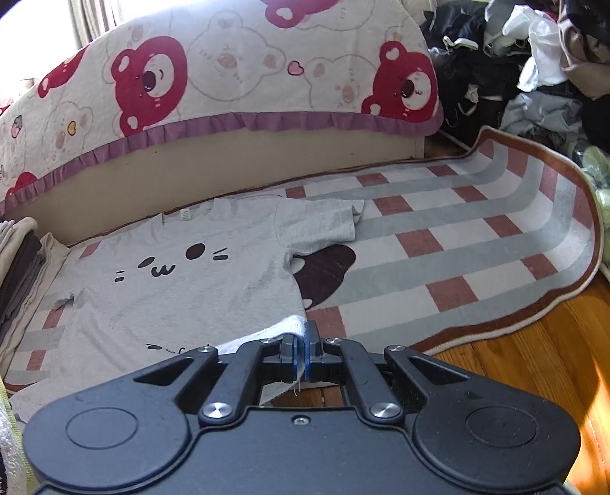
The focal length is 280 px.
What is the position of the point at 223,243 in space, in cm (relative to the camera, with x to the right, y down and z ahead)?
(-14.9, -3.8, 53.0)

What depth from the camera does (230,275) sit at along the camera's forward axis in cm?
46.3

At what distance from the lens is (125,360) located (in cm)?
36.0

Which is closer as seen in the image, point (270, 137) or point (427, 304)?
point (427, 304)

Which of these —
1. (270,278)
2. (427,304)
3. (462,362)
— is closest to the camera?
(462,362)

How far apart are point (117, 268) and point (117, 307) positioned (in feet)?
0.470

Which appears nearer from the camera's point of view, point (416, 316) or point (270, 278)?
point (416, 316)

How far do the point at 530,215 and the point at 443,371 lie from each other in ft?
1.943

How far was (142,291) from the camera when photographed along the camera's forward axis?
47.3cm

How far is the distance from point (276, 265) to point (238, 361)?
1.249ft

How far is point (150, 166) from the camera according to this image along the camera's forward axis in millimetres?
624

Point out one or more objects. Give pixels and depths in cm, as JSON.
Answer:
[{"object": "wooden floor", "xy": [534, 362], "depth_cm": 25.5}, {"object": "bear-print quilt", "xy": [229, 76], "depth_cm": 51.9}]

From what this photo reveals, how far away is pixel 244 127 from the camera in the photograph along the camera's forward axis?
1.975ft

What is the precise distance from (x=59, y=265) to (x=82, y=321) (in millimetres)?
357

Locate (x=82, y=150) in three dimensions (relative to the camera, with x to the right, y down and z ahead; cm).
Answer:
(-58.2, -30.2, 54.1)

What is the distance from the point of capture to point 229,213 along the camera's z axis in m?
0.615

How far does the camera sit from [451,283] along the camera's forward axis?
14.82 inches

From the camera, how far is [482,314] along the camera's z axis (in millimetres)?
326
